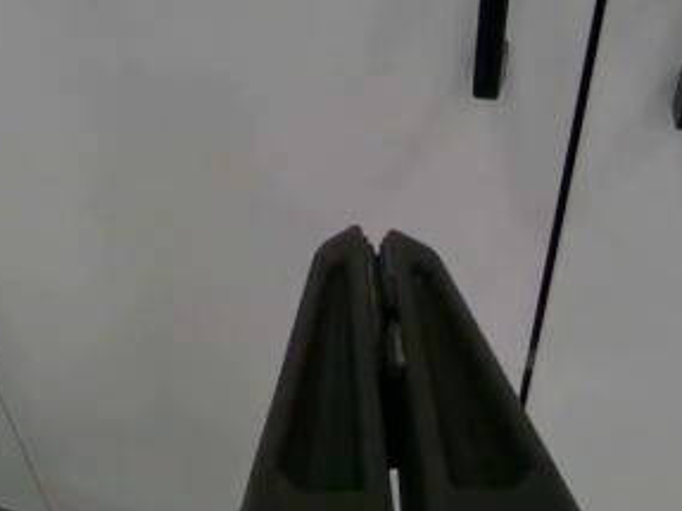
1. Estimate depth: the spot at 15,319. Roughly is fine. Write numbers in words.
fifty-three centimetres
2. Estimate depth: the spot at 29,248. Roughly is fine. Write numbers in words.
forty-eight centimetres
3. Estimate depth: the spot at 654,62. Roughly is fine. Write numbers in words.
thirty-two centimetres
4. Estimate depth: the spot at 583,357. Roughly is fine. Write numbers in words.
forty-two centimetres
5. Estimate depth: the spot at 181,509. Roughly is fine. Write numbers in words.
sixty-two centimetres
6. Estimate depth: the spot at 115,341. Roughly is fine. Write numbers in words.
fifty-one centimetres
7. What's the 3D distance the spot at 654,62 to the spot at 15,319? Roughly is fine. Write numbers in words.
forty-three centimetres
